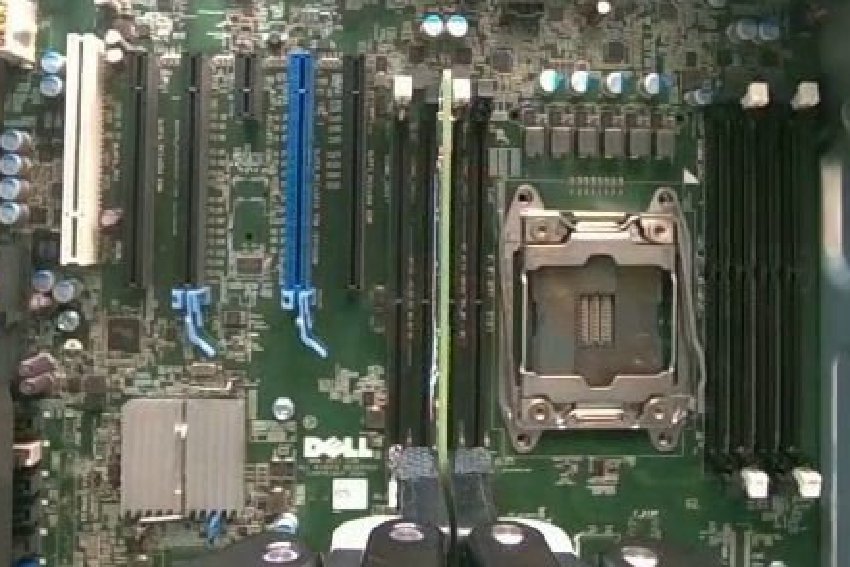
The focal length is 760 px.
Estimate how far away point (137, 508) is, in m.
0.280
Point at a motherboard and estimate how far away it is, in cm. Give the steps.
Location: (355, 209)
Edges: (34, 262), (730, 253)
Apparent size = sqrt((730 - 34)**2 + (262 - 253)**2) = 696 px
True size ~ 26.8 cm
Depth = focal length * true size / apparent size = 760 * 26.8 / 696 = 29.3 cm
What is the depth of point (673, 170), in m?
0.301
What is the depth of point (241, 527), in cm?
28.8
